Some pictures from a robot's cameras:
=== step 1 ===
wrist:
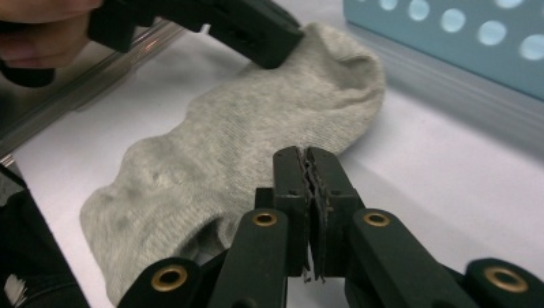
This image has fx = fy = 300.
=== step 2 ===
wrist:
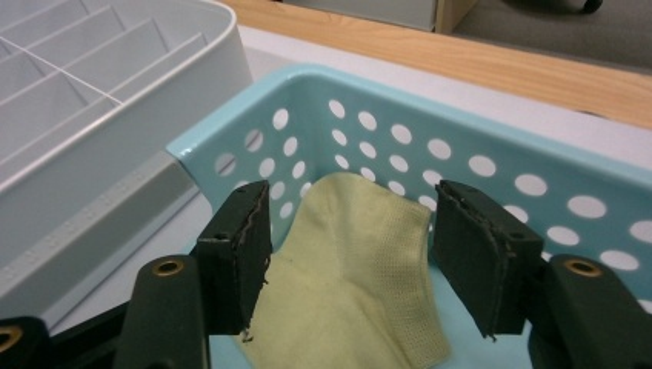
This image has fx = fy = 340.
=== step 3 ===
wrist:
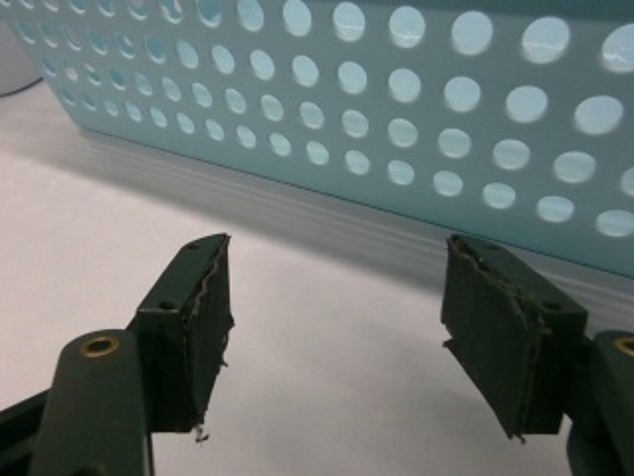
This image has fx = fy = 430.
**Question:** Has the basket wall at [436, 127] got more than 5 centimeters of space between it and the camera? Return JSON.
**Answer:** {"result": true}

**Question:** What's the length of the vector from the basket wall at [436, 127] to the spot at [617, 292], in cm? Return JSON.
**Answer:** {"result_cm": 7.2}

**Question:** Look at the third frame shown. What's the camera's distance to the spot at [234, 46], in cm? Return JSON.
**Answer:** {"result_cm": 13.0}

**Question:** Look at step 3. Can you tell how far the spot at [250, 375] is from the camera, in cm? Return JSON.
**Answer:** {"result_cm": 12.3}

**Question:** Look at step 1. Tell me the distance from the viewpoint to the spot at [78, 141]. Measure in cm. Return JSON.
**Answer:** {"result_cm": 15.3}

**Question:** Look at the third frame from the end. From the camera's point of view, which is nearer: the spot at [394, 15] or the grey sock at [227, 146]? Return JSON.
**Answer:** {"result": "grey sock at [227, 146]"}

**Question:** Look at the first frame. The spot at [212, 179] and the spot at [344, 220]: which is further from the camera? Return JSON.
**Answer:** {"result": "spot at [212, 179]"}

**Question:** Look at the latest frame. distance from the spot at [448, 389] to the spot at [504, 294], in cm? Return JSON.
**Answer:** {"result_cm": 4.8}

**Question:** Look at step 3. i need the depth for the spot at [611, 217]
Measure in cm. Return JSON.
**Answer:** {"result_cm": 11.6}

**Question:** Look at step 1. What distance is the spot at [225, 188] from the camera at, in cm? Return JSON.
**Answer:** {"result_cm": 10.0}

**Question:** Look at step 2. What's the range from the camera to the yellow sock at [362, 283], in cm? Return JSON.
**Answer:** {"result_cm": 14.2}

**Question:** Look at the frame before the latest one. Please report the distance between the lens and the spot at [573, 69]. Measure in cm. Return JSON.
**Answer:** {"result_cm": 26.6}

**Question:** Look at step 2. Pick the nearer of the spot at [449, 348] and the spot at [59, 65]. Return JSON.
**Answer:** {"result": "spot at [449, 348]"}

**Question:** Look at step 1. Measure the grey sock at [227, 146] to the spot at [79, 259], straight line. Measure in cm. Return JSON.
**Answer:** {"result_cm": 7.3}

